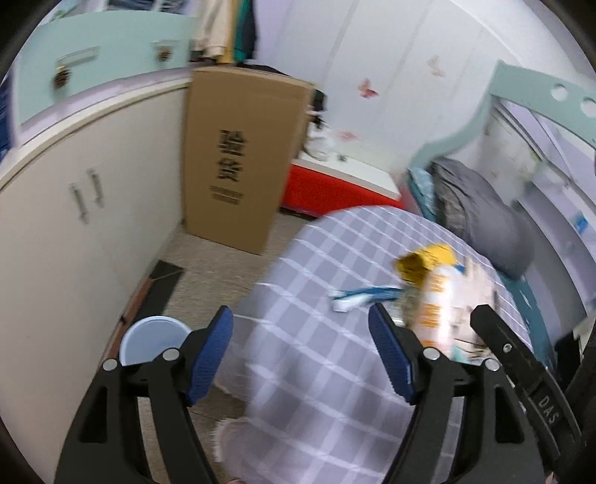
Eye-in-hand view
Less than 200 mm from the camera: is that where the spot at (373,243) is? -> no
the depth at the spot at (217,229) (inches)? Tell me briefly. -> The estimated depth of the spot at (217,229) from the camera is 42.7 in.
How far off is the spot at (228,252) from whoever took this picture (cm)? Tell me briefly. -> The spot at (228,252) is at a depth of 113.0 cm.
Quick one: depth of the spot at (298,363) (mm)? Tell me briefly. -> Along the camera's viewing axis, the spot at (298,363) is 178 mm out.
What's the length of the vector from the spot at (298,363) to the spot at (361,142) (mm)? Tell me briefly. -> Taking depth into account, the spot at (298,363) and the spot at (361,142) are 1510 mm apart.
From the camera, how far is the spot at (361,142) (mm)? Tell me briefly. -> From the viewpoint of this photo, the spot at (361,142) is 1382 mm away.
